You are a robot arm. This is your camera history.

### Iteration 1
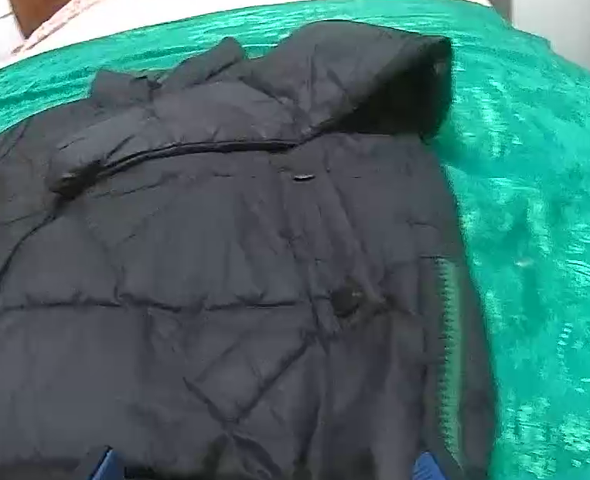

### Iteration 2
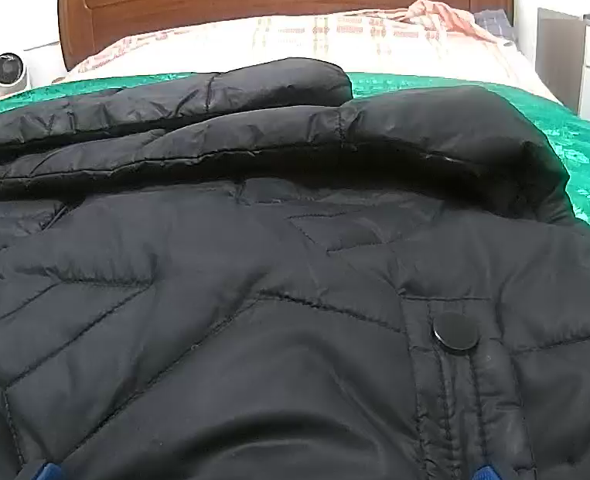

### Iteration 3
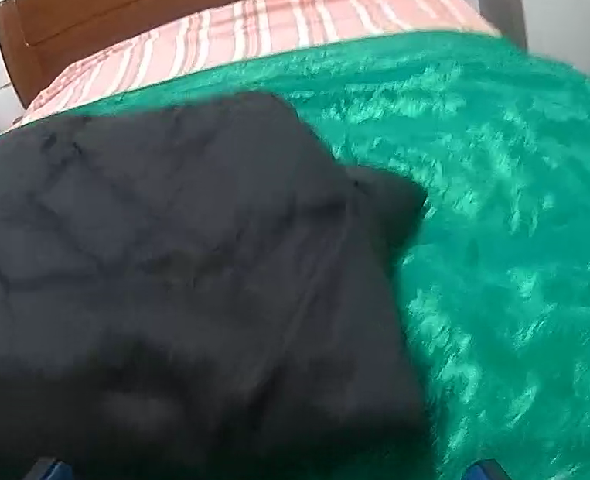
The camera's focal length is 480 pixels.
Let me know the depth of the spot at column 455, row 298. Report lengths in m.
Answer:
0.177
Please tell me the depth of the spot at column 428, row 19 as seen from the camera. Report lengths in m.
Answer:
1.217
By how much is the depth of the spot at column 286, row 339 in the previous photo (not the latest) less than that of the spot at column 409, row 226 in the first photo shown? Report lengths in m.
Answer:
0.087
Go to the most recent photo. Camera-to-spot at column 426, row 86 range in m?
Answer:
0.448
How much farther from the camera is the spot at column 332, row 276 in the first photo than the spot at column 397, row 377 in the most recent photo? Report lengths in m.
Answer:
0.082
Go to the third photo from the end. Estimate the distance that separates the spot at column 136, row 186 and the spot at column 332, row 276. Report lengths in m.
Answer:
0.148
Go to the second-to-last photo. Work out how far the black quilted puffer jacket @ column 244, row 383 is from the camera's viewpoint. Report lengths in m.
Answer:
0.116
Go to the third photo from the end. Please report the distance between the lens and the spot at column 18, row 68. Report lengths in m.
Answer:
1.049
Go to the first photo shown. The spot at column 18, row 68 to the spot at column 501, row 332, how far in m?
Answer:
1.270
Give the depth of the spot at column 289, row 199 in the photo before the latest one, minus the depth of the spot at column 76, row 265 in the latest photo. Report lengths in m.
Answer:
0.075
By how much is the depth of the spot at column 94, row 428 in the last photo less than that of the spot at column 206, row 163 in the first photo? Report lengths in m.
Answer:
0.175
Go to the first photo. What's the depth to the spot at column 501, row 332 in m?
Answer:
0.217
